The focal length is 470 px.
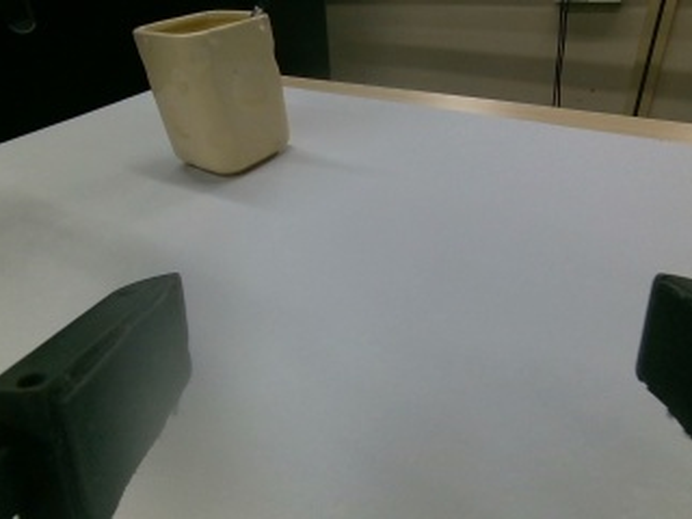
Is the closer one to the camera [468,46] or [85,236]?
[85,236]

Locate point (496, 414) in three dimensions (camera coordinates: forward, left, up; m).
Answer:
(0.181, -0.059, -0.061)

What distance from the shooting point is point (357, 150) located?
1.300 feet

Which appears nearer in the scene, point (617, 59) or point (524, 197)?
point (524, 197)

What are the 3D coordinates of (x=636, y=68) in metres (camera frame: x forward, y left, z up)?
(1.228, -0.790, 0.520)

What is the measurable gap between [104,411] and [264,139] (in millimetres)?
343

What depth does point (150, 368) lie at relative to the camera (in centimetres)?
7.6

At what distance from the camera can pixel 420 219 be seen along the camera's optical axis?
0.30 m

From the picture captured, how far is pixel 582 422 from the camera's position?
17.2 centimetres

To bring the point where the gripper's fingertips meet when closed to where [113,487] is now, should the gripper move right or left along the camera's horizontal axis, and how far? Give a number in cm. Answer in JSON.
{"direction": "left", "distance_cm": 4.6}

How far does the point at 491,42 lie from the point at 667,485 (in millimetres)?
1490

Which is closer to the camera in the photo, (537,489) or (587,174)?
(537,489)

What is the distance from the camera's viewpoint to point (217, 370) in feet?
0.71

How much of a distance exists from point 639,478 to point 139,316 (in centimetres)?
16.6

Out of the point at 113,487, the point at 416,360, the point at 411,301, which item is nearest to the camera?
the point at 113,487

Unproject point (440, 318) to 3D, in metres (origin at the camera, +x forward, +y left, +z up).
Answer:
(0.226, -0.046, -0.029)

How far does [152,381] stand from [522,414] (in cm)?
14.9

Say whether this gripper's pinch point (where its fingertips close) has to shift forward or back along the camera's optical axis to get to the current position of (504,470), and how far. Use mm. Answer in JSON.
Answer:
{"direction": "forward", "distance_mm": 51}

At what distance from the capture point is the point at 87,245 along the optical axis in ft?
1.06

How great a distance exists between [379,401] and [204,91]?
0.26 meters

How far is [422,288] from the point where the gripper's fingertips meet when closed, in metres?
0.14

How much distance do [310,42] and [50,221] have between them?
1.17m

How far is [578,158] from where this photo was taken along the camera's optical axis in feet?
1.11

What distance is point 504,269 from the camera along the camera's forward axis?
25.0 cm

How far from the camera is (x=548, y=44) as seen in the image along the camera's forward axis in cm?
131.4

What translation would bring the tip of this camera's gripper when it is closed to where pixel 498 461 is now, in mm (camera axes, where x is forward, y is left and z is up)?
(53, -40, -66)

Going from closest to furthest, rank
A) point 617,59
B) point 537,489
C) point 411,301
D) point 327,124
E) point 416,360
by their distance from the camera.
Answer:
point 537,489, point 416,360, point 411,301, point 327,124, point 617,59
